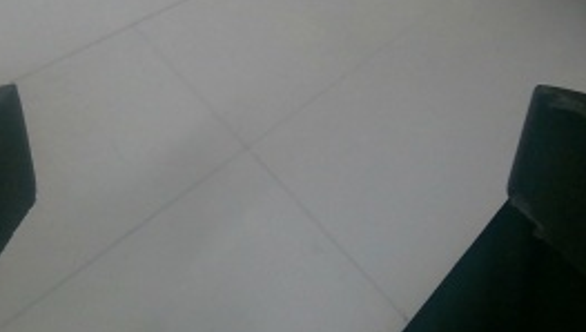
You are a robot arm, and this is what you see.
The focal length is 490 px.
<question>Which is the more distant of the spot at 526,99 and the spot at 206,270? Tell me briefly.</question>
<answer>Farther: the spot at 526,99</answer>
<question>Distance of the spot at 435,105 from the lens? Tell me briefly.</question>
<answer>28.9cm.</answer>
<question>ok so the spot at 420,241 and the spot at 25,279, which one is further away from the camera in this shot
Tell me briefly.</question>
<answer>the spot at 420,241</answer>
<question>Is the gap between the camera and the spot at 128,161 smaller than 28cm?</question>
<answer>yep</answer>
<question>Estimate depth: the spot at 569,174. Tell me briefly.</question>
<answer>8.1cm, roughly.</answer>
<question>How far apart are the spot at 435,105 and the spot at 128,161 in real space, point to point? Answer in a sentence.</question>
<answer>I get 17.7cm.</answer>
